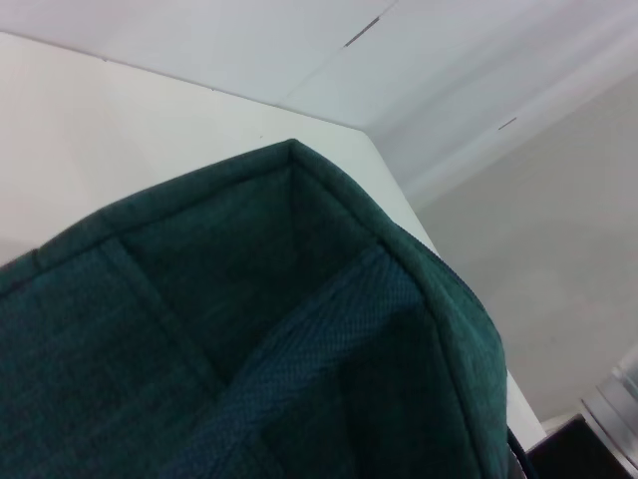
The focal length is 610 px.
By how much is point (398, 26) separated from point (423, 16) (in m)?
0.028

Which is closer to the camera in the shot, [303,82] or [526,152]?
[303,82]

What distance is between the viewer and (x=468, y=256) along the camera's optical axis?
1.470 metres

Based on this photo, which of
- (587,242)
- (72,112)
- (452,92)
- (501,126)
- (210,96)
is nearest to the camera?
(72,112)

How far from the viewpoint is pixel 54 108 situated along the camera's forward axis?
385 mm

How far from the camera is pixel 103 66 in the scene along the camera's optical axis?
17.69 inches

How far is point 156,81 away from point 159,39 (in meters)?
0.051

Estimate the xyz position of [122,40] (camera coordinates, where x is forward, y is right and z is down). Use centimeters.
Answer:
(43.4, -13.5, -14.3)

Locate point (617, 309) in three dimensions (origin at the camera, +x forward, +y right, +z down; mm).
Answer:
(1358, 676, 151)

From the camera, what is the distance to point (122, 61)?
46.0cm

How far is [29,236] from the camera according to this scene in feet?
1.046

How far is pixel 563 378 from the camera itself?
4.596 feet

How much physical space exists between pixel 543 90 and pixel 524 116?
0.323ft

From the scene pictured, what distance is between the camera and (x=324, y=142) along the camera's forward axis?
0.740 metres

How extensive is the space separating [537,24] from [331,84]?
29.7 cm

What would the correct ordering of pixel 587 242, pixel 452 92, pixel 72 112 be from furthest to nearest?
pixel 587 242 > pixel 452 92 > pixel 72 112

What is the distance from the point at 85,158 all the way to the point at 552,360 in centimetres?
128.5

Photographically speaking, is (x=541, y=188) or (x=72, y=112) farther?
(x=541, y=188)

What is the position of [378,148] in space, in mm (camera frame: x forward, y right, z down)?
(931, 101, -144)

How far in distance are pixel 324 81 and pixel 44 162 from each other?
0.354 metres

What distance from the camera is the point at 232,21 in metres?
0.470

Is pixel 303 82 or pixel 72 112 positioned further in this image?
pixel 303 82

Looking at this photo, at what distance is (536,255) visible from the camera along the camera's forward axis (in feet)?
4.638
